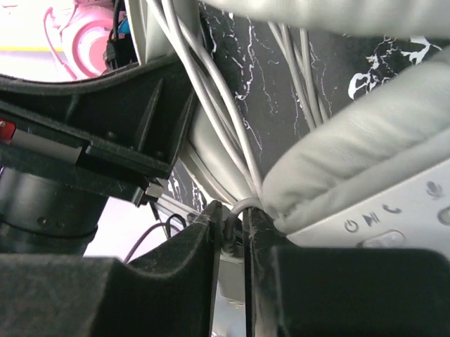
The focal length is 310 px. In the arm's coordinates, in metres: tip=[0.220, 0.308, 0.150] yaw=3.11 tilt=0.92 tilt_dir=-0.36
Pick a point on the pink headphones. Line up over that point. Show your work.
Pink headphones: pixel (84, 28)
Where the gripper would land: (380, 128)
Offset right in the picture: about -0.390 m
Offset up in the picture: about 0.026 m
Picture right, in the arm's axes = (cos(yaw), sin(yaw)) = (cos(3.11), sin(3.11)) = (-1.000, 0.032)
Picture up, in the arm's axes = (-sin(yaw), cos(yaw)) = (-0.032, -1.000)
Move = offset right * picture right + offset up * picture up = -0.390 * (-1.000, 0.032) + 0.026 * (-0.032, -1.000) = (0.389, -0.038) m
New position = tip + move = (0.220, 0.308) + (0.389, -0.038) = (0.609, 0.270) m
Distance to move = sqrt(0.389^2 + (-0.038)^2) = 0.391 m
Lined up before moving (within 0.02 m)? 0.391 >= 0.02, so no
